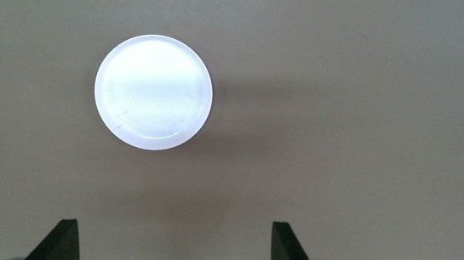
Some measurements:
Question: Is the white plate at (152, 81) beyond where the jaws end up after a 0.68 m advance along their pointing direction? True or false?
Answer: false

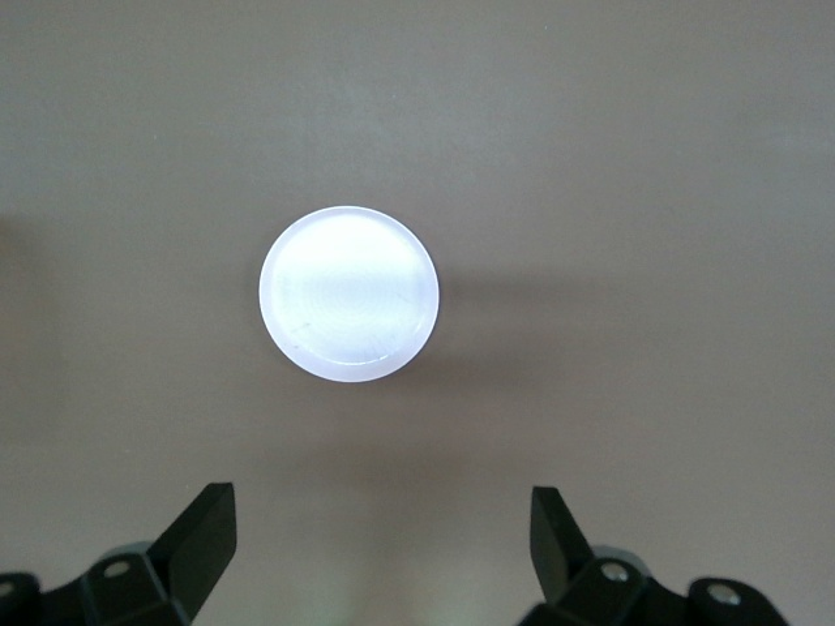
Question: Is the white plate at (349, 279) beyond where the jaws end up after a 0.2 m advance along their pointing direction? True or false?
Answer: true

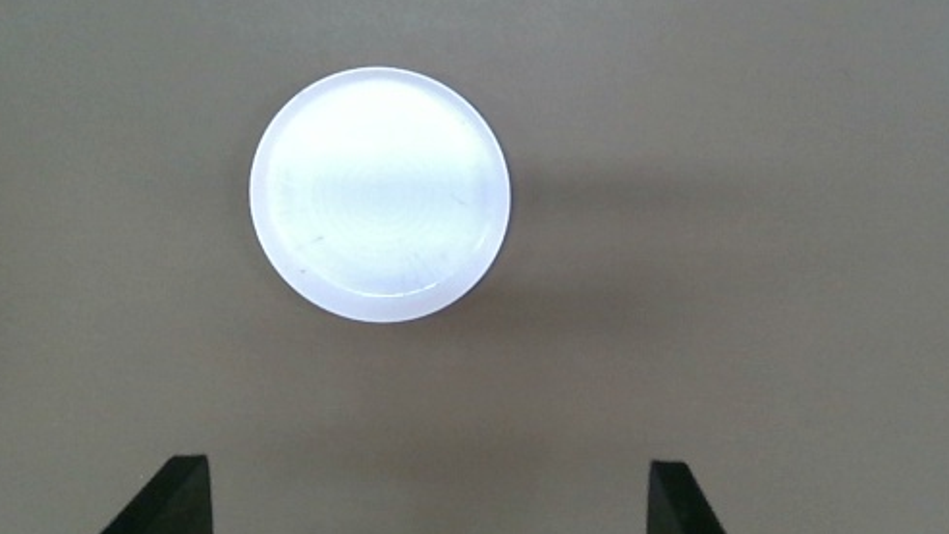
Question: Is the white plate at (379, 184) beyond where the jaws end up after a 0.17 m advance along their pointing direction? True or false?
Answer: true

